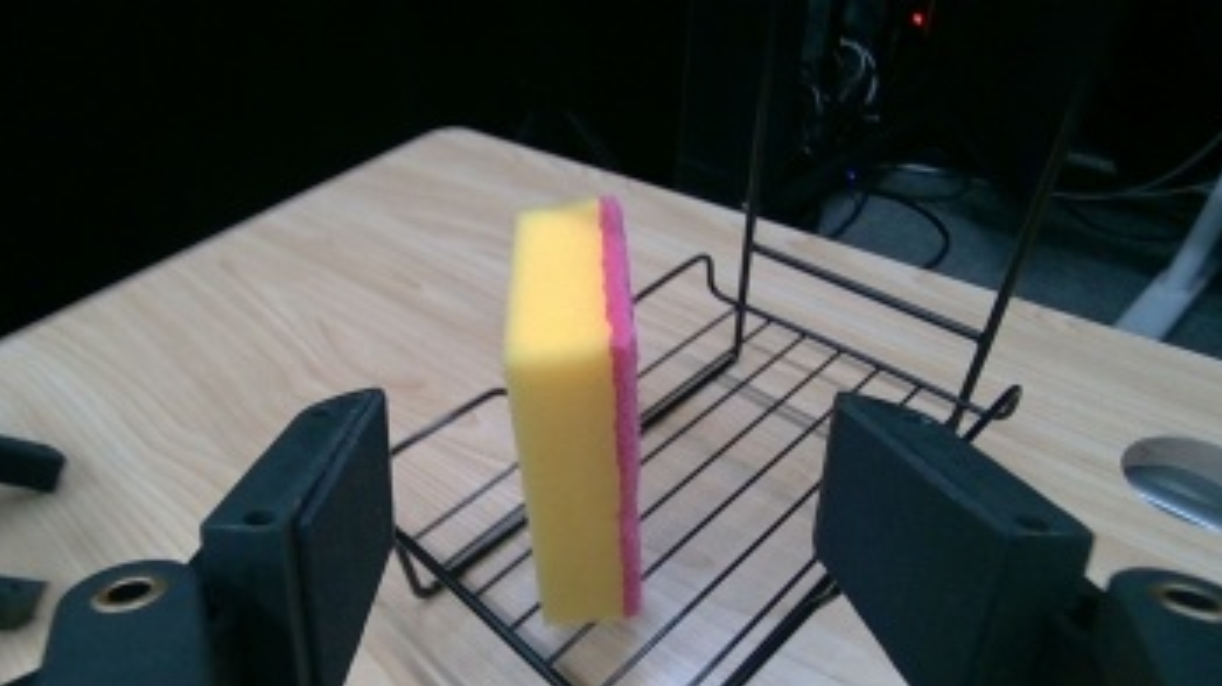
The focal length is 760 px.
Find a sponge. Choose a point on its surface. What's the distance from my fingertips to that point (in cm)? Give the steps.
Where the fingertips would meet: at (605, 464), depth ≈ 11.2 cm
Sponge: at (568, 320), depth ≈ 16.9 cm
Forward = object depth − fingertip depth = 16.9 − 11.2 = 5.7 cm
Right of the fingertips ≈ -0.4 cm
Down from the fingertips ≈ -2.9 cm
Distance = √(forward² + right² + down²) = √(5.7² + (-0.4)² + (-2.9)²) = 6.4 cm
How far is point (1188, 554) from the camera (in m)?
0.272
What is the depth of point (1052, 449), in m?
0.314
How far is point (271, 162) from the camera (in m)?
0.968
